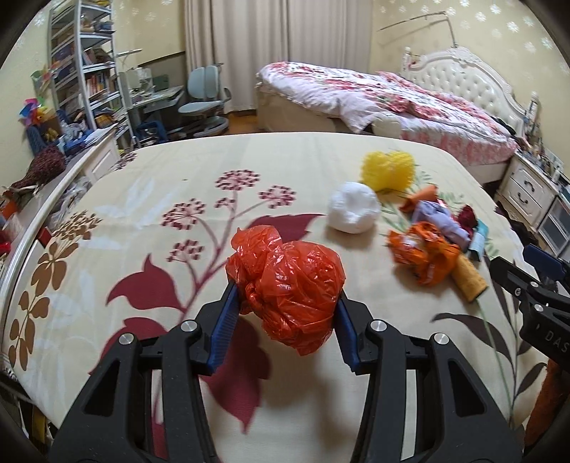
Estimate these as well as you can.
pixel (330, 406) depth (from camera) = 10.0 centimetres
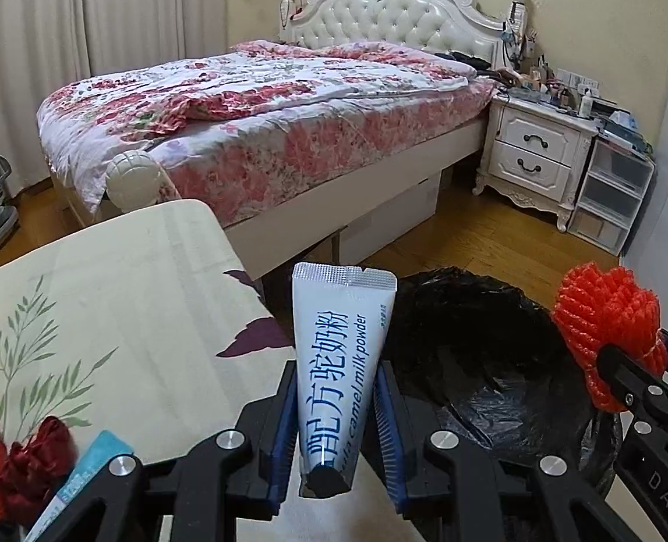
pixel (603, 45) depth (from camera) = 120.5 centimetres
